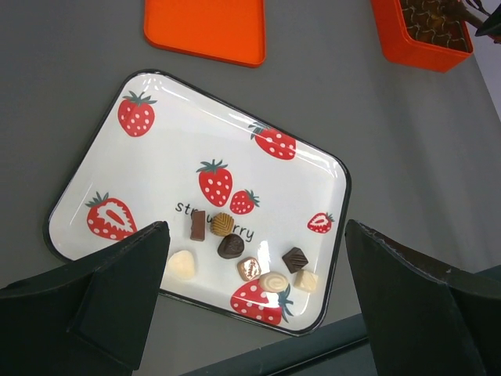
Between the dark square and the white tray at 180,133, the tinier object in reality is the dark square.
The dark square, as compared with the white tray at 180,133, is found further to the right in the image.
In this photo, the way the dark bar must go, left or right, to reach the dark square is right.
